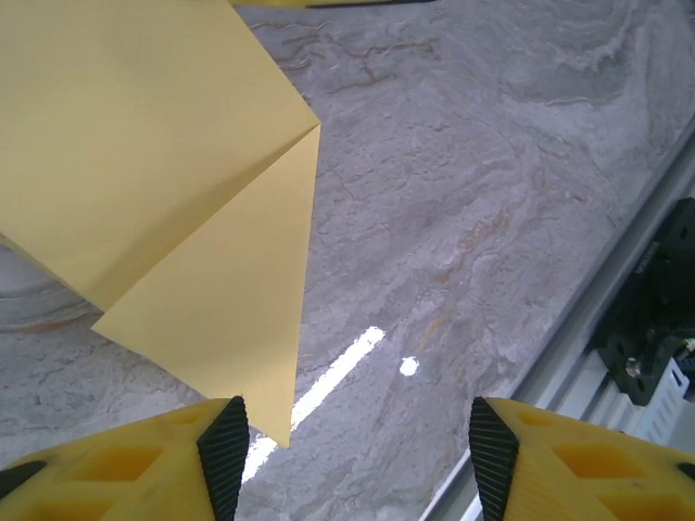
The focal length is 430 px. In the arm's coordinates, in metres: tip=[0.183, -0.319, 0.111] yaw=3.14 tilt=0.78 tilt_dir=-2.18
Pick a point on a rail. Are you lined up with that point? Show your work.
Rail: at (578, 295)
Going straight down, the gripper lands at: (254, 384)
Offset right in the image ≈ 0.235 m
Offset up in the image ≈ 0.044 m
Image right, in the arm's axes = (cos(yaw), sin(yaw)) = (cos(3.14), sin(3.14)) = (-1.000, 0.002)
Image up, in the arm's axes = (-sin(yaw), cos(yaw)) = (-0.002, -1.000)
Move = offset right × image right + offset up × image up = 0.235 × (-1.000, 0.002) + 0.044 × (-0.002, -1.000) = (-0.235, -0.044) m
Target = tip + move = (0.183, -0.319) + (-0.235, -0.044) = (-0.052, -0.363) m
Distance to move = √((-0.235)² + (-0.044)²) = 0.239 m
Lined up (within 0.02 m)? 0.239 ≥ 0.02, so no
